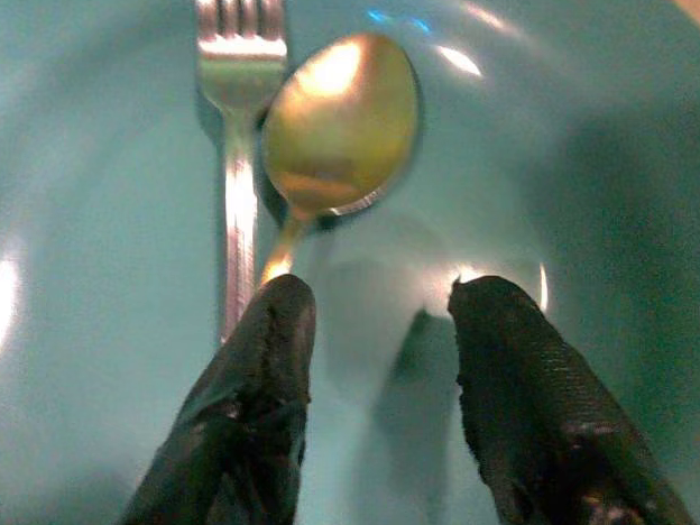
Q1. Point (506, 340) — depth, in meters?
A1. 0.07

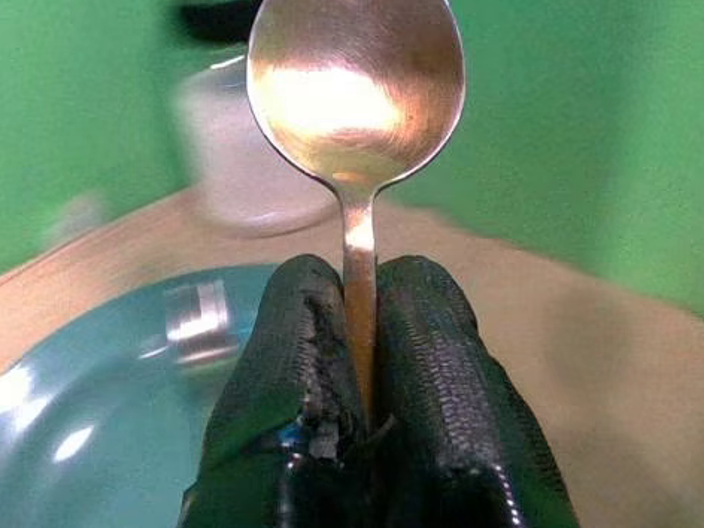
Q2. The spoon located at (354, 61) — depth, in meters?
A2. 0.12

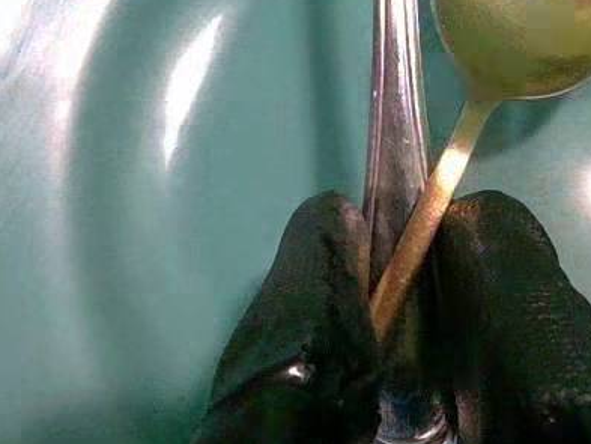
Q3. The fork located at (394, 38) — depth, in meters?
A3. 0.10

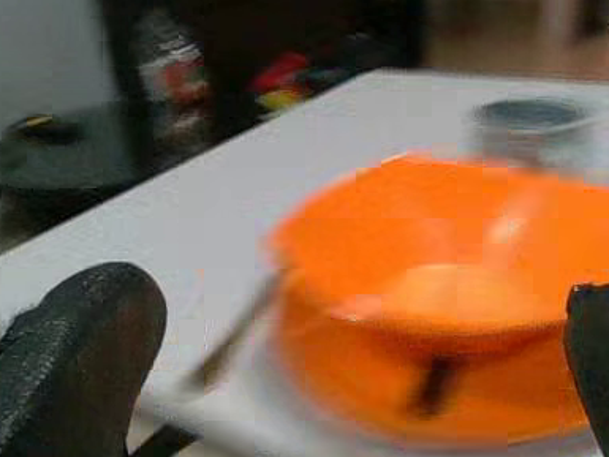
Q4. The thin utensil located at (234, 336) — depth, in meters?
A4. 0.40

